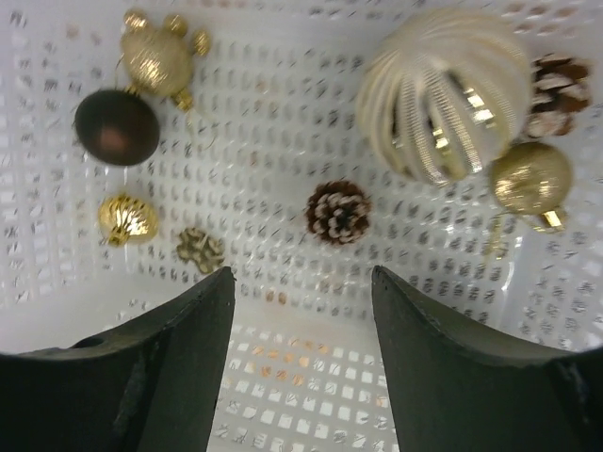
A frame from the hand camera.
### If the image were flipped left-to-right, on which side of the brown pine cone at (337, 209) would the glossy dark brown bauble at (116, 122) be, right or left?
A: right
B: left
A

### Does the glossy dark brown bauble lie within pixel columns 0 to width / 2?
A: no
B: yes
B

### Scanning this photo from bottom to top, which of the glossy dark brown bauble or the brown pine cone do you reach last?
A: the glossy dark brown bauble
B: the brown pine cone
A

